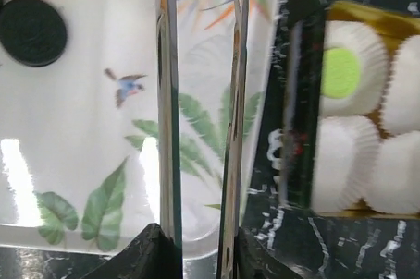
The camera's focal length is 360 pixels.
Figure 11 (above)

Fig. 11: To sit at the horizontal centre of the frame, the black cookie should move right.
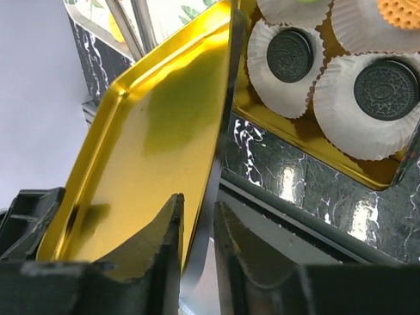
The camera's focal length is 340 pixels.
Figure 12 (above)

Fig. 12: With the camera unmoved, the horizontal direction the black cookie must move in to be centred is left.
